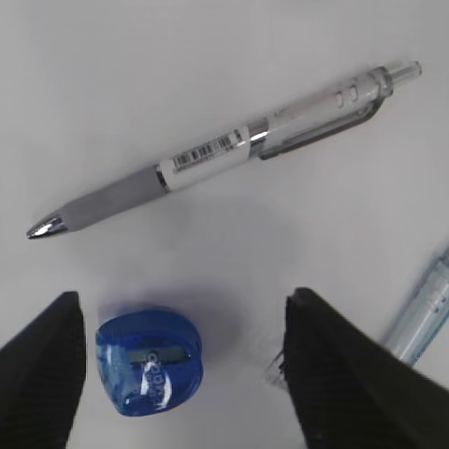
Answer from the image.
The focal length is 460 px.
Q1. Fingertips: closer than 0.036m to the white pen near 218,151? Write 1 for yes and 0 for no.
A1. 0

Q2. How far away along the pointing direction is the blue pencil sharpener near 150,359 from the gripper fingertips, in m?
A2. 0.031m.

Q3. To get my fingers lined up with the blue pencil sharpener near 150,359, which way and how far do I move sideways, in m?
A3. Left 0.012m.

